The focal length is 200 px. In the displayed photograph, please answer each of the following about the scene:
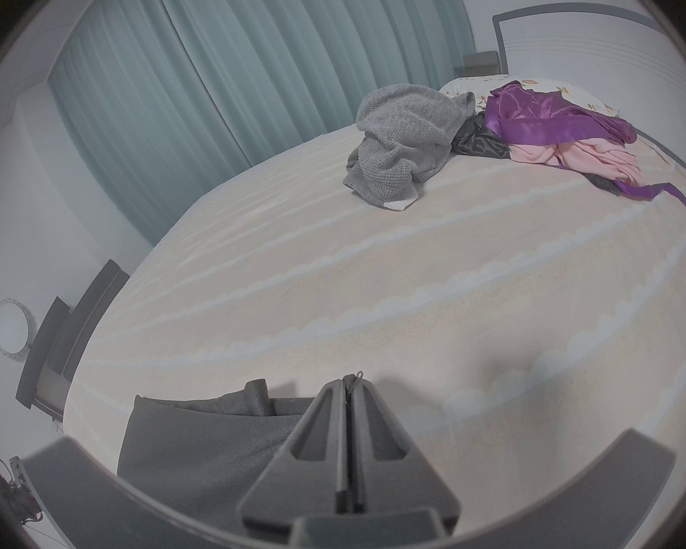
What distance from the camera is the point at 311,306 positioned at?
0.554ft

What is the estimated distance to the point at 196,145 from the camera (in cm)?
113.0

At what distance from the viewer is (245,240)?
1.031 ft

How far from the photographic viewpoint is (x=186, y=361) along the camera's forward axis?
177 mm

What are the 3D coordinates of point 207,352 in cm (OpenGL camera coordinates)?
(-13.7, -7.8, -17.5)

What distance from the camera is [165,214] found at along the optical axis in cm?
152.3

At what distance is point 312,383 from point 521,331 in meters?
0.137

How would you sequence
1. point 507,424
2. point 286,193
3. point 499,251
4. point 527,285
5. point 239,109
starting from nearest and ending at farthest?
point 507,424
point 527,285
point 499,251
point 286,193
point 239,109

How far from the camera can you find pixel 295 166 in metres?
0.561

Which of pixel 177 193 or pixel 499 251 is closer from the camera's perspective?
pixel 499 251

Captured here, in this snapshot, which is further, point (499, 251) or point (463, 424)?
point (499, 251)

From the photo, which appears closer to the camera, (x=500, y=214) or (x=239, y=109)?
(x=500, y=214)

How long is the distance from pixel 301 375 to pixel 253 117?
152.6cm

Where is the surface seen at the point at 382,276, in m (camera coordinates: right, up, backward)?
(0.032, -0.001, -0.165)

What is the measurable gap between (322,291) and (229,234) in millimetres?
295

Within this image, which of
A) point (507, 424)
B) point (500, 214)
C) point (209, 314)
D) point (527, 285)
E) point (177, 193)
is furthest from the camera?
point (177, 193)

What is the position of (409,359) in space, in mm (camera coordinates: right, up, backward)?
(40, -51, -114)

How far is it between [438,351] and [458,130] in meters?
0.335

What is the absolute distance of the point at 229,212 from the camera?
0.479m

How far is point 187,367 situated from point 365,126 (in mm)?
362

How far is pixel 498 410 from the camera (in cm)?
7.6

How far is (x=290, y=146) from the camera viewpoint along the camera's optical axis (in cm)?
121.2

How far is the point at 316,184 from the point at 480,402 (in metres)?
0.392
